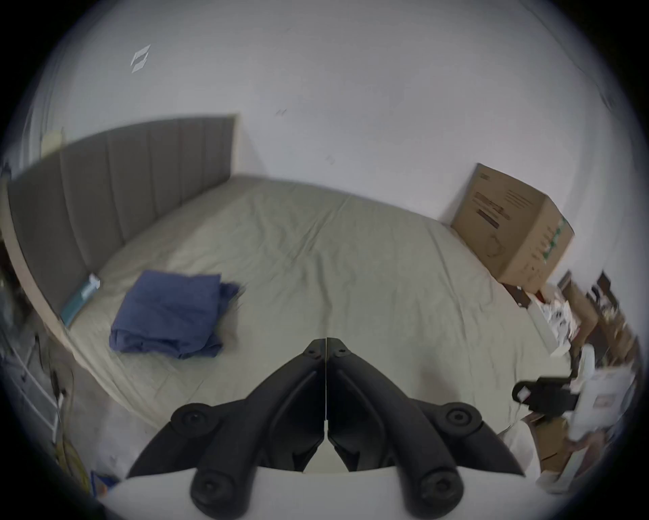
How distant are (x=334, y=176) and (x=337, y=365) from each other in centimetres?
111.7

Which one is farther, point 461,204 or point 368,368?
point 461,204

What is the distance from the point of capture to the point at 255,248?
0.497 metres

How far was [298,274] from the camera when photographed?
0.450 metres

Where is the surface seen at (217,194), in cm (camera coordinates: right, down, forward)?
(-48.2, -29.8, 75.0)

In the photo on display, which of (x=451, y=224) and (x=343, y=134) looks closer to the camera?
(x=343, y=134)

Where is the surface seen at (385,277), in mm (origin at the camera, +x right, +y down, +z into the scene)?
(166, 44, 507)

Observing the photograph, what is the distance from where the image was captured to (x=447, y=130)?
80.2 centimetres

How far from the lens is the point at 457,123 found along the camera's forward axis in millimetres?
755

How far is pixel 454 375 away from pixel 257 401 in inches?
16.40

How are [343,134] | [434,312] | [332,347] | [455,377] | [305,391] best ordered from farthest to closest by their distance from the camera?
[343,134] → [434,312] → [455,377] → [332,347] → [305,391]

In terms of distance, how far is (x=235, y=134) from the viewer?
85.5 centimetres

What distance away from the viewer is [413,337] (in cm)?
35.9

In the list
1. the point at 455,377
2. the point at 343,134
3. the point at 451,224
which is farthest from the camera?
the point at 451,224

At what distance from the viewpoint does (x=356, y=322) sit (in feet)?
1.220

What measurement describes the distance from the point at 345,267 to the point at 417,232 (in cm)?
52.6

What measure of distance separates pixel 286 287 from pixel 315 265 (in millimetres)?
106

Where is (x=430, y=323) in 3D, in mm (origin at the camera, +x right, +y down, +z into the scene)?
(249, 149, 396)

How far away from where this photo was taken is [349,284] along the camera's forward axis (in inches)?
17.92

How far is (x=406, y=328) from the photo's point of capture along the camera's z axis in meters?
0.377

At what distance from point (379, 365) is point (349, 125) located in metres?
1.085

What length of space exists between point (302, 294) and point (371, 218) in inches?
22.28

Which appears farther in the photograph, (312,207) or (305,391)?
(312,207)
